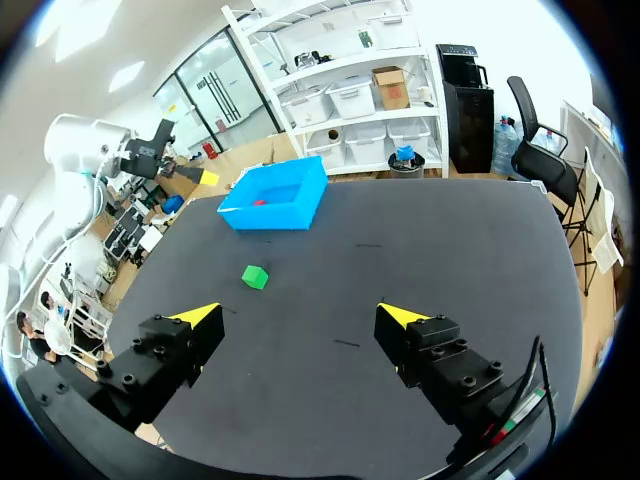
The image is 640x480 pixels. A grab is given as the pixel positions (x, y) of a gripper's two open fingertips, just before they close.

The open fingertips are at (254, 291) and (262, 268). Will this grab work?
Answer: Yes

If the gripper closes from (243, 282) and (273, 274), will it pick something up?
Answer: Yes

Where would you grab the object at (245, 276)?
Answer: [[257, 298], [264, 262]]

